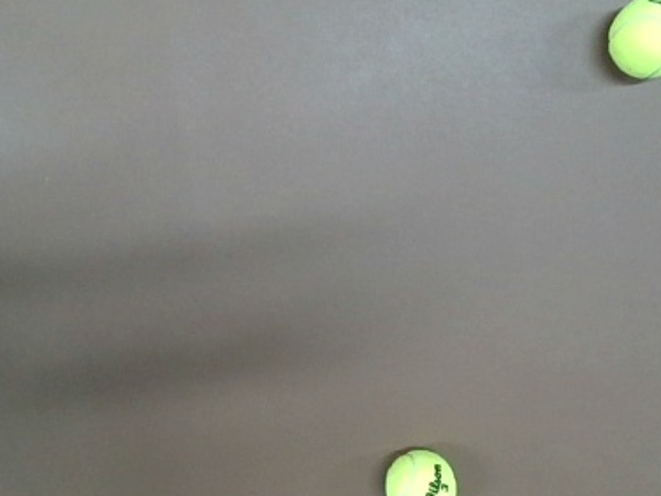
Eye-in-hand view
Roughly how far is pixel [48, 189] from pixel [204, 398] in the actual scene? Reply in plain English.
About 25 centimetres apart.
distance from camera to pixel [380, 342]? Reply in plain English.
66 centimetres.
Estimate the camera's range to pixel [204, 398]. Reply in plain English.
68 centimetres.
